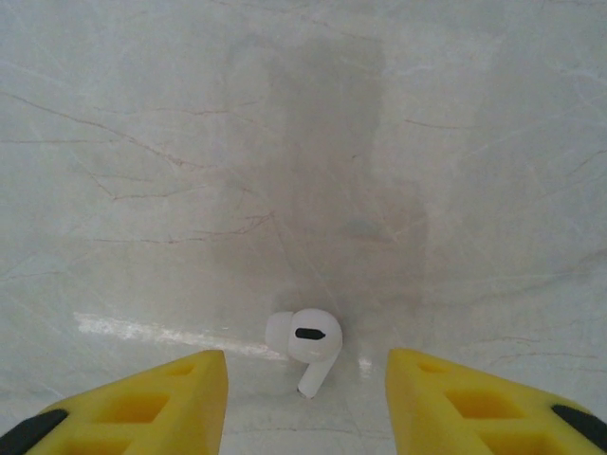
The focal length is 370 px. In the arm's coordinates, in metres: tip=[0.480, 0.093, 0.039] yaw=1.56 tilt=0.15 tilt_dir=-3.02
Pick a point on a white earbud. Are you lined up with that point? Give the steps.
White earbud: at (306, 334)
Going straight down, the gripper lands at: (305, 343)
Gap right in the picture: about 0.000 m
Gap up in the picture: about 0.003 m
Picture right, in the arm's axes = (cos(yaw), sin(yaw)) = (cos(1.56), sin(1.56)) = (0.011, 1.000)
Picture up, in the arm's axes = (-sin(yaw), cos(yaw)) = (-1.000, 0.011)
Move = gap right * picture right + gap up * picture up = 0.000 * (0.011, 1.000) + 0.003 * (-1.000, 0.011) = (-0.003, 0.000) m
Target = tip + move = (0.480, 0.093) + (-0.003, 0.000) = (0.477, 0.093) m
Distance to move = sqrt((-0.003)^2 + 0.000^2) = 0.003 m
Lined up (within 0.02 m)? 0.003 < 0.02, so yes
